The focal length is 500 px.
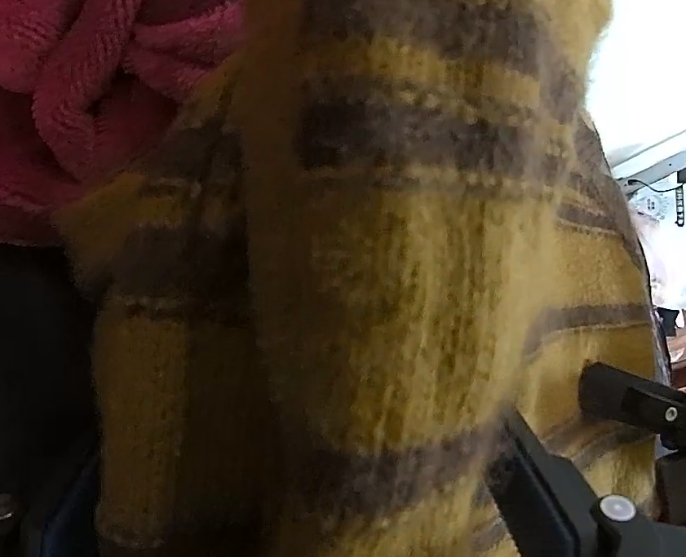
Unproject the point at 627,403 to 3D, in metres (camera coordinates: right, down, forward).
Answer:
(0.103, 0.045, 0.154)

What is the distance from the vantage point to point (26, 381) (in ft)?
0.306

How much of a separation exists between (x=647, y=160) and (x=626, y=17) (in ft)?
2.287

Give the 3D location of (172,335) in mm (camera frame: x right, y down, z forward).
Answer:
(-27, 9, 75)

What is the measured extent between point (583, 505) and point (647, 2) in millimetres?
683

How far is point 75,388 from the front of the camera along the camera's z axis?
0.103 metres

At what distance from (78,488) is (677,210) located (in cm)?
125.6

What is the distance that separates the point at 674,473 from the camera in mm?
148

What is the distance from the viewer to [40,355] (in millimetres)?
97

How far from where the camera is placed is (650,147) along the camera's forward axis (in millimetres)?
1060

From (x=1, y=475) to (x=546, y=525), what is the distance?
0.359ft

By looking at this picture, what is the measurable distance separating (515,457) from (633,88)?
88.9 centimetres

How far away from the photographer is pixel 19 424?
0.293 ft

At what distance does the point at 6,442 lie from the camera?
8.6cm

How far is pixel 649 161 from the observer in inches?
42.83

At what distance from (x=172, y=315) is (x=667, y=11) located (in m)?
0.755

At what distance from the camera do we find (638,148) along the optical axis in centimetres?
105.4

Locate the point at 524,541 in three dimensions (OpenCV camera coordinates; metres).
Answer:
(0.036, 0.051, 0.082)
